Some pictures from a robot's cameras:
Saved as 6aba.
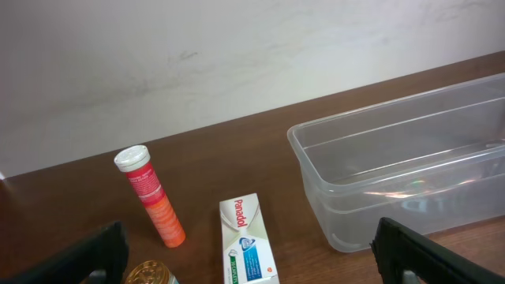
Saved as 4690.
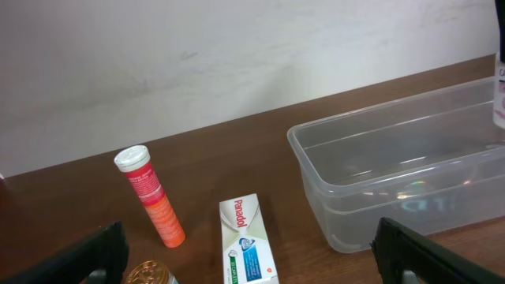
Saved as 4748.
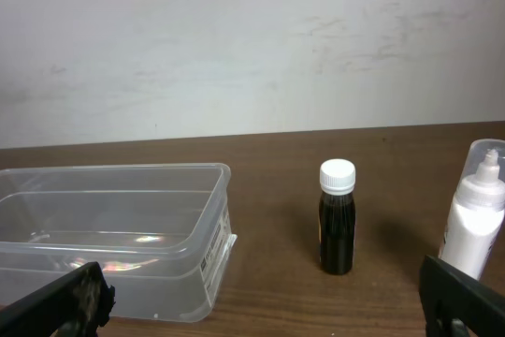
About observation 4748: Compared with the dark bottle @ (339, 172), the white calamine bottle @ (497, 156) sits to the right in the photo.
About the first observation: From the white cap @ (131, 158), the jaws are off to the right as seen in the photo.
